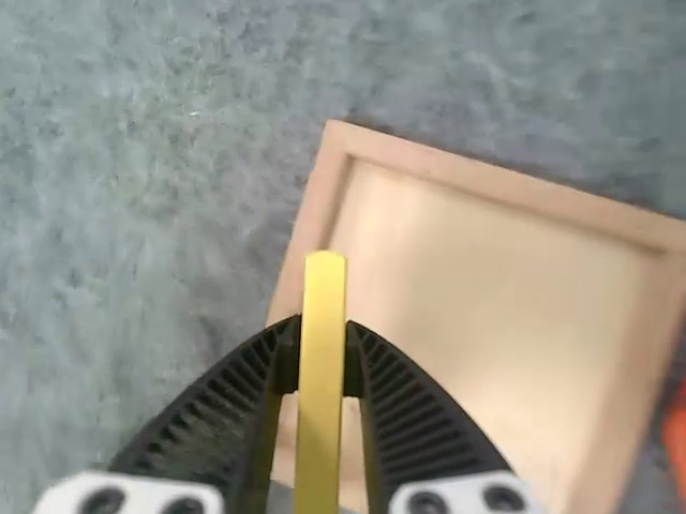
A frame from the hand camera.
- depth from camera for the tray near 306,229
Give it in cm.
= 17.6
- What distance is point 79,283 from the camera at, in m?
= 0.196
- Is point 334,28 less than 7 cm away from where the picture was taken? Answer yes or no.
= no
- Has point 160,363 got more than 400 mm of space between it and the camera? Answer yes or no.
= no
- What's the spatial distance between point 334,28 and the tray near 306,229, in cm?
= 7.3
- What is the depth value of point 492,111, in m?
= 0.165
